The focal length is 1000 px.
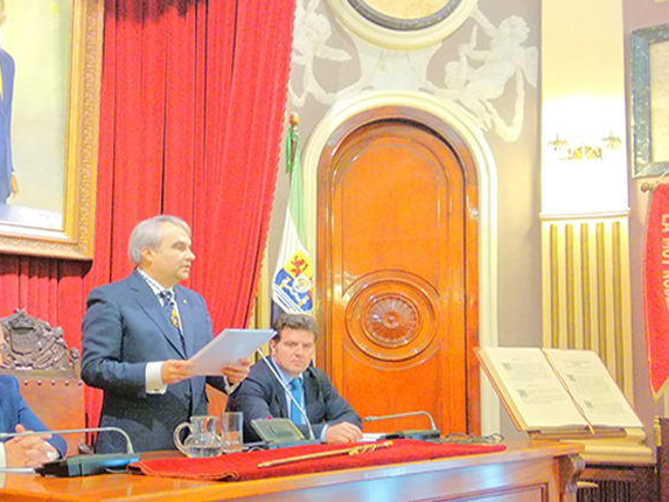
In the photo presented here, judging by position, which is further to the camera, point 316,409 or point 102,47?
point 102,47

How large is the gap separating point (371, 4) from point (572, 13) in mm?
1304

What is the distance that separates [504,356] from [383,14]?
3.16 m

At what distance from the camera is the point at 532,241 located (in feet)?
21.7

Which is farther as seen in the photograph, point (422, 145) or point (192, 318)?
point (422, 145)

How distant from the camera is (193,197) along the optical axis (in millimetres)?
5066

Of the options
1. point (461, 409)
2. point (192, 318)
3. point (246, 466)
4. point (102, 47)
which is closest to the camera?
point (246, 466)

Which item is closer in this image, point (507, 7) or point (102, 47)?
point (102, 47)

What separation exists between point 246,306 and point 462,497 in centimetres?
199

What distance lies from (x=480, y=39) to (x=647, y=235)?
1.85 metres

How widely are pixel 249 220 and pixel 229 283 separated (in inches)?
12.5

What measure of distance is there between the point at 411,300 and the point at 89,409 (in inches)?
100

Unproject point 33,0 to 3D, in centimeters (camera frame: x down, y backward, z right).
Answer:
(-114, -448, -138)

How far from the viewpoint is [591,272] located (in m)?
6.39

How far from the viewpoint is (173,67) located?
5.05 metres

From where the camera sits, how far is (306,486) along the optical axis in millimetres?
2367

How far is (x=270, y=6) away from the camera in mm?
4834

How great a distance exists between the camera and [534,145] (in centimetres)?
667

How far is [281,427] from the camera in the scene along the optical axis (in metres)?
3.11

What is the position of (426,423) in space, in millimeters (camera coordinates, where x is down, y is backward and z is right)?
(1108, -6547, 588)

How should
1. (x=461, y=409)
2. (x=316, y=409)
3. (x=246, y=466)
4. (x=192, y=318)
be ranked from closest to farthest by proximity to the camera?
(x=246, y=466) → (x=192, y=318) → (x=316, y=409) → (x=461, y=409)

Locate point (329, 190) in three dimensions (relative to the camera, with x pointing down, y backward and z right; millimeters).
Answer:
(-387, -6467, -33)

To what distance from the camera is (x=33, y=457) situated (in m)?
2.46
